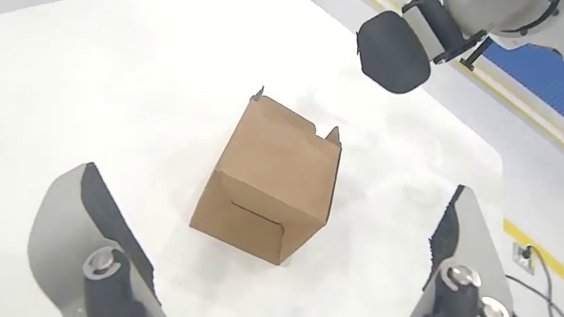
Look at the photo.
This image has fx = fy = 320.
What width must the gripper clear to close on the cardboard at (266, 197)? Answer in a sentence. The span of the cardboard at (266, 197) from edge to edge is 0.080 metres.
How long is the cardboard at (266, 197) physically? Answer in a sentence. The longest measurement of the cardboard at (266, 197) is around 0.115 metres.
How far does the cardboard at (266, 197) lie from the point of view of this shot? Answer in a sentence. Measured from the camera, the cardboard at (266, 197) is 0.206 metres away.
